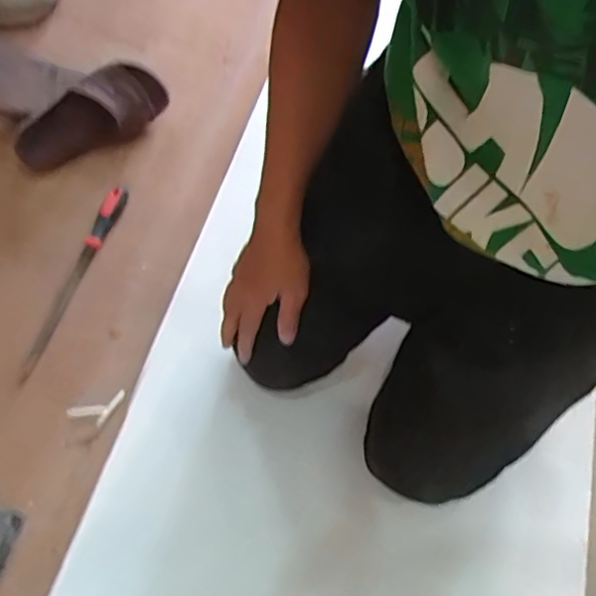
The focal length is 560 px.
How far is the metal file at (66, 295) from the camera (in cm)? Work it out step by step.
Edge pixels: (125, 188), (19, 379)
Actual size parallel to the image plane: about 30.2 cm
Apparent size = sqrt((125 - 19)^2 + (379 - 188)^2) = 218 px
Depth = focal length * actual size / apparent size = 560 * 30.2 / 218 = 77.6 cm
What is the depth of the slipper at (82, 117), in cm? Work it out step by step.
Edge pixels: (26, 167), (154, 74)
Actual size parallel to the image plane: about 24.1 cm
Apparent size = sqrt((154 - 26)^2 + (167 - 74)^2) = 158 px
Depth = focal length * actual size / apparent size = 560 * 24.1 / 158 = 85.4 cm
